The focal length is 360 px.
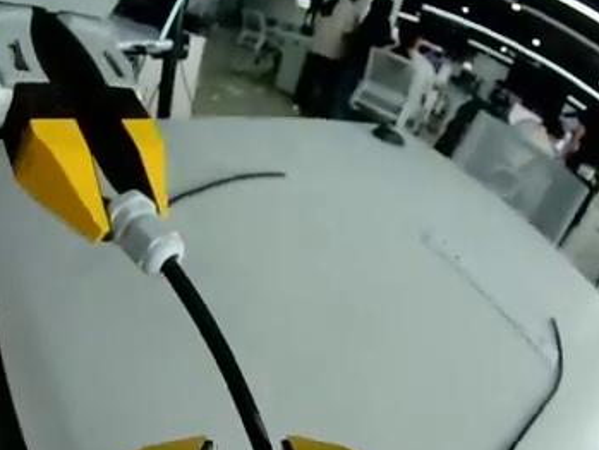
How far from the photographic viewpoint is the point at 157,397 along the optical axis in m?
0.222

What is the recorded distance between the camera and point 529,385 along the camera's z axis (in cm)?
37.1

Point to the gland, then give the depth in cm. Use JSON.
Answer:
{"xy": [143, 232], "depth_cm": 10.7}

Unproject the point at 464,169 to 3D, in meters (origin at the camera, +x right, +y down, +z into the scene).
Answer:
(0.552, -0.192, 1.114)

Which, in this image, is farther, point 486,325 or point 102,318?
point 486,325

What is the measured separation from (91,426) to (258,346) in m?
0.152

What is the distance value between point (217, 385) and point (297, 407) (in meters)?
0.066

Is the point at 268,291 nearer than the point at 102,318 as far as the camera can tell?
No

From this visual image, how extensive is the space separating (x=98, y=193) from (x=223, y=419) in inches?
7.63

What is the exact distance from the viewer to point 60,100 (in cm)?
10.9

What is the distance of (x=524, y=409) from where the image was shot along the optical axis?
334 millimetres

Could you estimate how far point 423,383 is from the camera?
0.321 metres

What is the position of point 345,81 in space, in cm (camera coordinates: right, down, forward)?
(47.3, -134.2, 322.2)

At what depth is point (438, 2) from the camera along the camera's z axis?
177.73 inches

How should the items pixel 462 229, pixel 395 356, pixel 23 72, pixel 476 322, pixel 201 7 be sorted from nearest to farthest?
pixel 23 72, pixel 395 356, pixel 476 322, pixel 462 229, pixel 201 7

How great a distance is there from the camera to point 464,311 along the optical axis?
1.469 feet

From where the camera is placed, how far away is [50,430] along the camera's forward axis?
16.8cm

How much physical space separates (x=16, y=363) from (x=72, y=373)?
0.048 metres

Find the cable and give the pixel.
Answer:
(217,354)
